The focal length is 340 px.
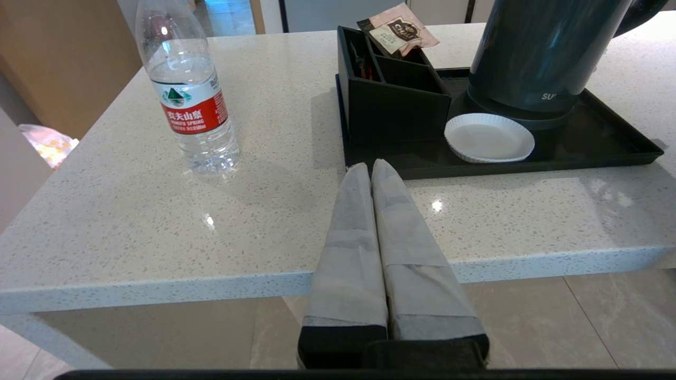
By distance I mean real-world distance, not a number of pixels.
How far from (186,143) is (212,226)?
9.6cm

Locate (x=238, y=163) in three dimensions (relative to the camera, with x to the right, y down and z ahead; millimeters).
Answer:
(-124, -37, 422)

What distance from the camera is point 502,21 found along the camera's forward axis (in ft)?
1.333

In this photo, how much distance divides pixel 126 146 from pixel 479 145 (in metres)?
0.460

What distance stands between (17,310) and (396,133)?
0.433 metres

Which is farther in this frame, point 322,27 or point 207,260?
point 322,27

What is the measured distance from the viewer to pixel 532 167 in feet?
1.272

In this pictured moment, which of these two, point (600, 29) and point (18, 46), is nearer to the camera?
point (600, 29)

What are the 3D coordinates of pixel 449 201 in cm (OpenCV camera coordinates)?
(11.5, 0.8, 36.5)

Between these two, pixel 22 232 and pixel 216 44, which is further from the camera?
pixel 216 44

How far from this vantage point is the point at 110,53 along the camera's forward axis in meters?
2.296

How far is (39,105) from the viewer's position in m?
1.743

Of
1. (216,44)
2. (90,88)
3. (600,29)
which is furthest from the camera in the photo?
(90,88)

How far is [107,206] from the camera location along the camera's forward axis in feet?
1.252

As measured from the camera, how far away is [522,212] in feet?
1.152

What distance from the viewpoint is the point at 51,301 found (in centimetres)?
32.4

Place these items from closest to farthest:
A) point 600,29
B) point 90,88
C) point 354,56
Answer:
point 600,29, point 354,56, point 90,88

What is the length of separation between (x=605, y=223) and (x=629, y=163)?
11.1 centimetres

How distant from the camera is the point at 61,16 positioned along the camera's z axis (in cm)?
183.2

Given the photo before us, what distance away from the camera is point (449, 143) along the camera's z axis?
1.364 feet

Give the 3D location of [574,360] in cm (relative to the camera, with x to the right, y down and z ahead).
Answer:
(77.0, 55.2, 113.0)

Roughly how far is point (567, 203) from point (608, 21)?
7.79 inches

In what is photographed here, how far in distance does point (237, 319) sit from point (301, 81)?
73.9 centimetres
